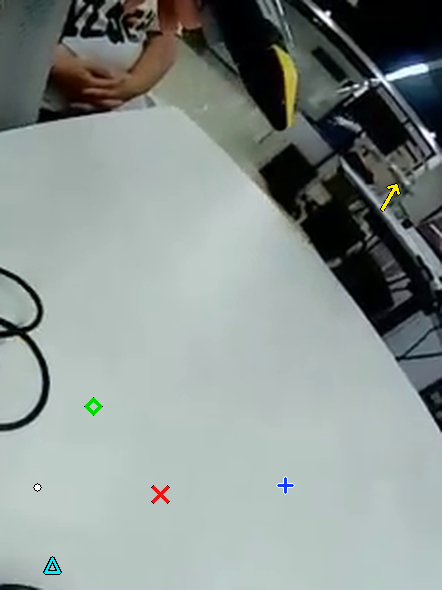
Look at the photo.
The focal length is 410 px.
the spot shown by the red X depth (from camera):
5.7 inches.
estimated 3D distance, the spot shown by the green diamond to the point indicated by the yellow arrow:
178.6 inches.
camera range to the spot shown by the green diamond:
5.7 inches.
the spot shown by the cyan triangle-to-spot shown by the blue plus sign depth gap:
4.4 inches.
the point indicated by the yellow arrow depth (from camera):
159.0 inches.
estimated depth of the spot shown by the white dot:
4.3 inches.
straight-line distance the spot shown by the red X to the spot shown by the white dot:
2.0 inches.
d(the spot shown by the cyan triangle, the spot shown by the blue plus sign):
5.6 inches.
